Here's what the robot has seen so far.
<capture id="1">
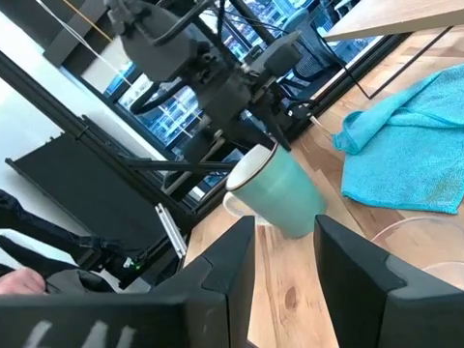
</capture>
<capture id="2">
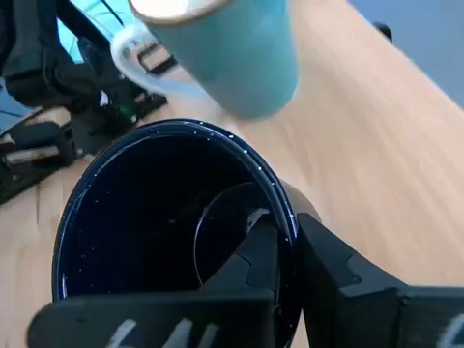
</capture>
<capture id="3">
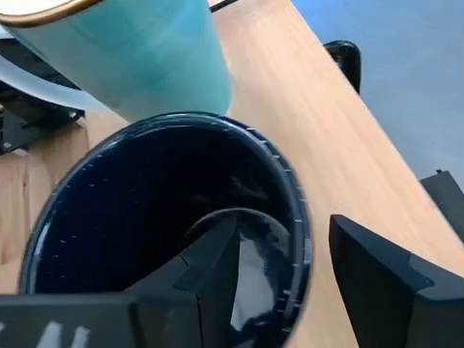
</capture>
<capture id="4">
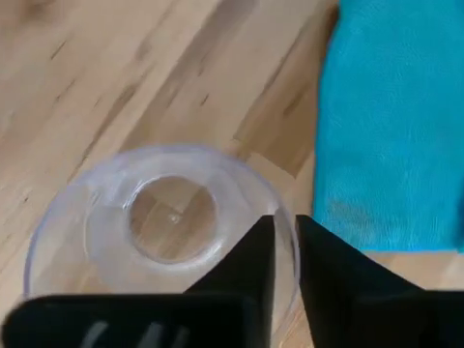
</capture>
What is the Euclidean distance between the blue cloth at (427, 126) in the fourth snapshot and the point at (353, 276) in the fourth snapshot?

approximately 17.6 centimeters

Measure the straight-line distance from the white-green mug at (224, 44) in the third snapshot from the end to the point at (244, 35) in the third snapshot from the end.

approximately 1.4 centimeters

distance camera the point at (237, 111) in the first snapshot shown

approximately 37.6 centimeters

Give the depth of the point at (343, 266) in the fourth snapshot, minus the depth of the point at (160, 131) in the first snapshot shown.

-334.2 centimeters

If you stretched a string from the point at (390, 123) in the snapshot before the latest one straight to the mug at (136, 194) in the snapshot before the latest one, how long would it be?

approximately 127.2 centimeters

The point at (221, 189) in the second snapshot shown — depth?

approximately 15.4 centimeters

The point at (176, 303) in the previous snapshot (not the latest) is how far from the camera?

approximately 4.6 centimeters

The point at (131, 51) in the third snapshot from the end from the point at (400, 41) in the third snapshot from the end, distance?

approximately 147.4 centimeters

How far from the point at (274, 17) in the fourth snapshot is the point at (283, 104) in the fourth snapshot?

approximately 4.8 centimeters

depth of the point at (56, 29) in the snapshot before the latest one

approximately 13.5 centimeters

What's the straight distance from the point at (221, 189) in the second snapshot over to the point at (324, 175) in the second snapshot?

approximately 10.2 centimeters

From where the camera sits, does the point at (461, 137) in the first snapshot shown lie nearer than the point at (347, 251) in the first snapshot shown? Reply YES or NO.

NO

